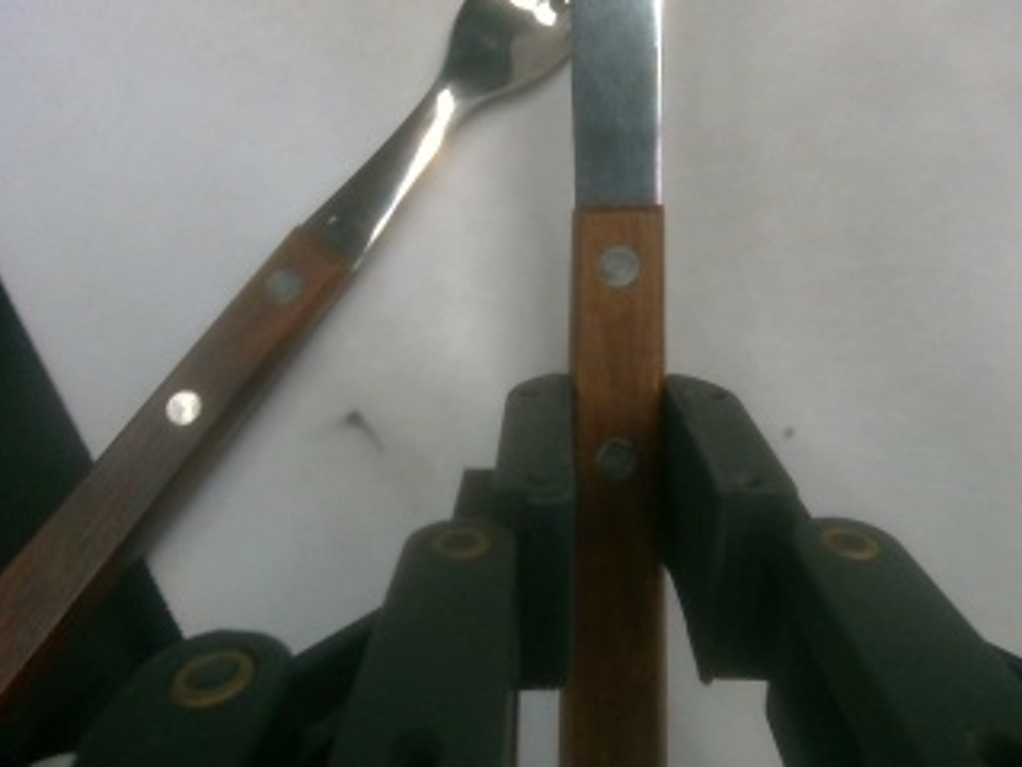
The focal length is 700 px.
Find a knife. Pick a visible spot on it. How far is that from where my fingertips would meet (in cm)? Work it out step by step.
Where the fingertips would meet: pixel (609, 424), depth ≈ 11.2 cm
Knife: pixel (614, 365), depth ≈ 8.9 cm
Ahead = object depth - fingertip depth = 8.9 - 11.2 = -2.3 cm
Right of the fingertips ≈ -0.1 cm
Down from the fingertips ≈ -0.9 cm
Straight-line distance = √(ahead² + right² + down²) = √((-2.3)² + (-0.1)² + (-0.9)²) = 2.5 cm
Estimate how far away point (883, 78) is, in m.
0.143
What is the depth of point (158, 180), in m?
0.134
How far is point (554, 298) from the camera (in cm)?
13.6
